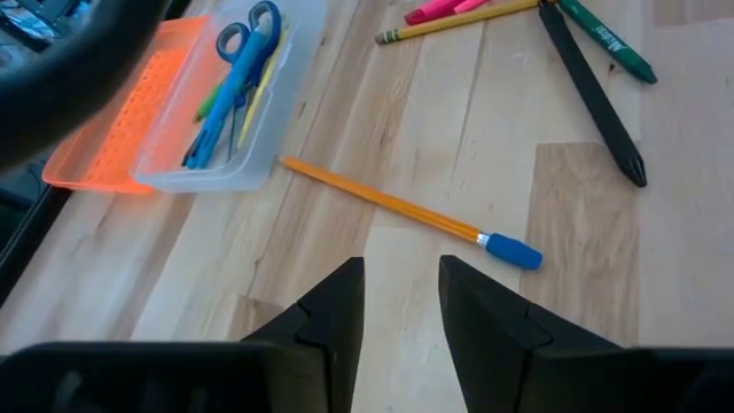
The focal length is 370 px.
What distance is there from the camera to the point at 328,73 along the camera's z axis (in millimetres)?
314

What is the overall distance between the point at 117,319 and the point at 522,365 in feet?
1.081

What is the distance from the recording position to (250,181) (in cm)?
27.4

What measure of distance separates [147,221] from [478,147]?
0.294 m

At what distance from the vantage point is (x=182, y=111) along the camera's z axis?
0.351m

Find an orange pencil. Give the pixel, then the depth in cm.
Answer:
(404, 209), 21.6 cm

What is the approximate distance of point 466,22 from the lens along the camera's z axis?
26.8 cm

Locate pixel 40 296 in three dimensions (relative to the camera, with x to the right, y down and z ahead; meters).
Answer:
(-0.320, 0.084, 0.357)

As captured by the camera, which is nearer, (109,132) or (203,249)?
(203,249)

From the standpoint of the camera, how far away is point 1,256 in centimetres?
39.6

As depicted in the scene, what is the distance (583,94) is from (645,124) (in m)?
0.033

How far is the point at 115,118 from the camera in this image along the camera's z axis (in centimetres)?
42.3

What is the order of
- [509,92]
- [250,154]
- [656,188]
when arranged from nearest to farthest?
[656,188]
[509,92]
[250,154]

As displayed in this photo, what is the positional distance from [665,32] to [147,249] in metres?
0.392

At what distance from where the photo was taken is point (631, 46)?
8.05 inches

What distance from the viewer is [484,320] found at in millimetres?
73

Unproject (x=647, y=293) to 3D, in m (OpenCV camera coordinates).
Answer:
(0.115, 0.034, 0.152)

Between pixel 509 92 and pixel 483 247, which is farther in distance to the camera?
pixel 509 92
